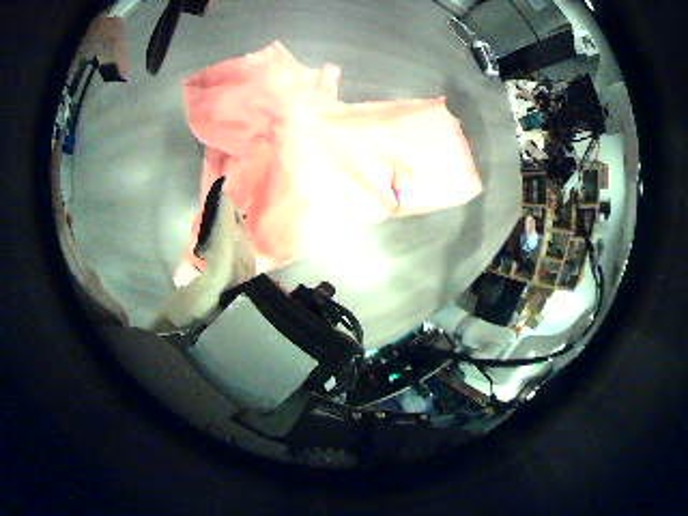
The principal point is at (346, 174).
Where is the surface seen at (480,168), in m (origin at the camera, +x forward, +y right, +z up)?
(0.377, 0.379, 0.015)

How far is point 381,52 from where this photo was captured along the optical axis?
29.1 cm

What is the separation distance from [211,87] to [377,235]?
33.7 centimetres

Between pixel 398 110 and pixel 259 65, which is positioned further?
pixel 398 110

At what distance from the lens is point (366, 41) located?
28.1 centimetres

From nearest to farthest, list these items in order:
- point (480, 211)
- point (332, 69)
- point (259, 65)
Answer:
point (259, 65), point (332, 69), point (480, 211)

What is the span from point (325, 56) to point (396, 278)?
1.426 ft

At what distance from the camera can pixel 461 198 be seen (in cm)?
32.0

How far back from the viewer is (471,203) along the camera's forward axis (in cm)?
35.6

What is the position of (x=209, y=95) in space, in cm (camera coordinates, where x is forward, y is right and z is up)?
(15.7, -17.9, 10.3)

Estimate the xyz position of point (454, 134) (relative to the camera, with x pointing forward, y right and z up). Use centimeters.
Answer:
(32.9, 25.1, 9.2)

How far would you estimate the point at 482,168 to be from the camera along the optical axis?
38.1 centimetres

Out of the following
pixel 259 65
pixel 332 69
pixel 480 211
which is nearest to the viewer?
pixel 259 65

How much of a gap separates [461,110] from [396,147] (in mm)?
278

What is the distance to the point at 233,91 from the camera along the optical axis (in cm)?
17.1

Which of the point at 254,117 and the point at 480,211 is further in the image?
the point at 480,211

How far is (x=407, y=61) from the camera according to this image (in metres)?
0.312

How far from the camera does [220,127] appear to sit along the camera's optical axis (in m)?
0.159

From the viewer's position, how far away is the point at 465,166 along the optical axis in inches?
13.23

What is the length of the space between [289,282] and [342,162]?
202 mm

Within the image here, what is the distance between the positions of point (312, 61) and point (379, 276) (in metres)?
0.400

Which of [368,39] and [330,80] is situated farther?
[368,39]

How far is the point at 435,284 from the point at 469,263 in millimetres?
149
